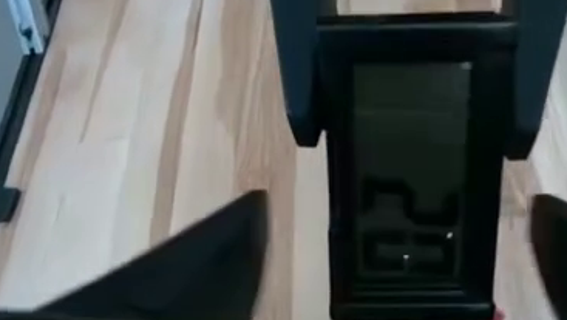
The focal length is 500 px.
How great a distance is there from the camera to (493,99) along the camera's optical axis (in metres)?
0.085

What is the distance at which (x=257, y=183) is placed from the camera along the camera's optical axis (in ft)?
1.222

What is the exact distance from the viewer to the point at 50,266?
0.387m

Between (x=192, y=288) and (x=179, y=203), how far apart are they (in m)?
0.317

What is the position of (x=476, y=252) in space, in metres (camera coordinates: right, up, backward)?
(0.040, -0.019, -0.101)

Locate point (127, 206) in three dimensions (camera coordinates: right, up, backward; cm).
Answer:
(-11.3, -3.3, -39.2)

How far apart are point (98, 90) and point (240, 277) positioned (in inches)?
15.60

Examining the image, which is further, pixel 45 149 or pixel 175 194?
pixel 45 149

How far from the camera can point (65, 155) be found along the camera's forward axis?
42.6 cm

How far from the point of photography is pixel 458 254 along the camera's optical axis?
102 mm

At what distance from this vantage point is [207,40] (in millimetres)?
442

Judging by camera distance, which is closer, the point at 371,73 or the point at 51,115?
the point at 371,73

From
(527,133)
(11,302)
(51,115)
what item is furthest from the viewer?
(51,115)

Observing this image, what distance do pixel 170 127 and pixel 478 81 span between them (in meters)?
0.350

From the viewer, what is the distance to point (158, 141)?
1.344 ft

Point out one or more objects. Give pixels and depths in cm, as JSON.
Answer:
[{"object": "black rectangle", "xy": [408, 187], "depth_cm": 9.8}]

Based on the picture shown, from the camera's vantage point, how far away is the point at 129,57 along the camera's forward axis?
45.5 centimetres

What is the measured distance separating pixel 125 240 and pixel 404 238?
31.0 centimetres
